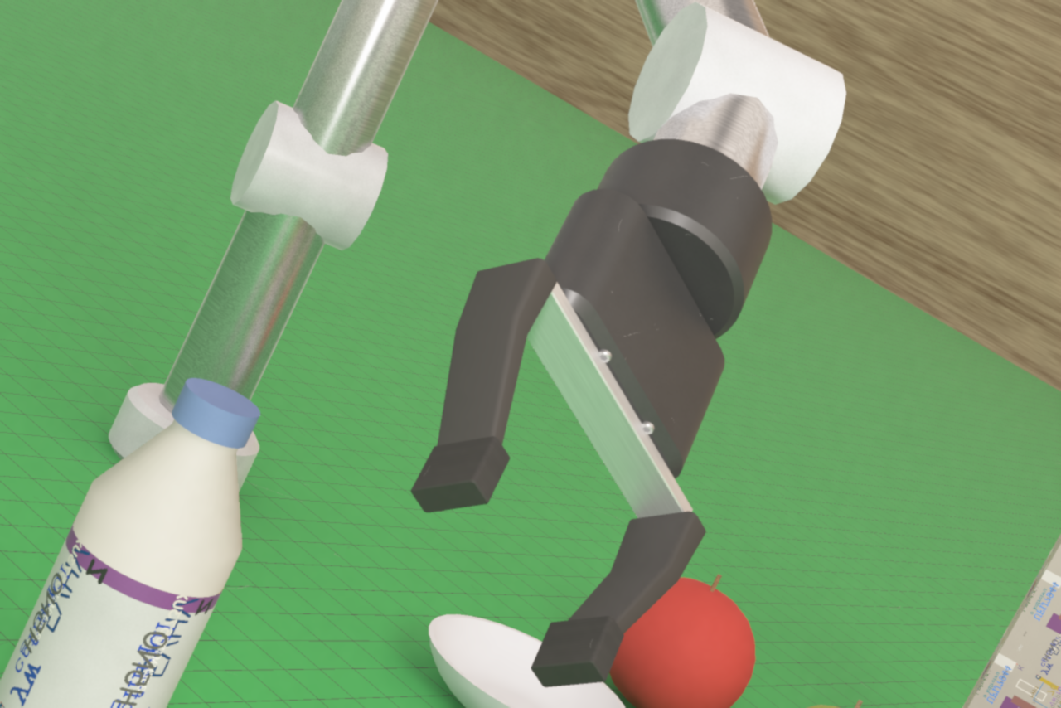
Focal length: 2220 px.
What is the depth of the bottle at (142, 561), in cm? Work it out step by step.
True span ≈ 6.0 cm
Endpoints: (71, 527), (218, 597)
Span in pixels = √((218 − 71)² + (597 − 527)²) = 163 px
Depth = focal length × true span ÷ span in pixels = 2220 × 6.0 ÷ 163 = 81.7 cm
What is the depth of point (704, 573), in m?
1.575
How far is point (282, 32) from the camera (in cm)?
325.8
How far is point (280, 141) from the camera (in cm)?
118.2
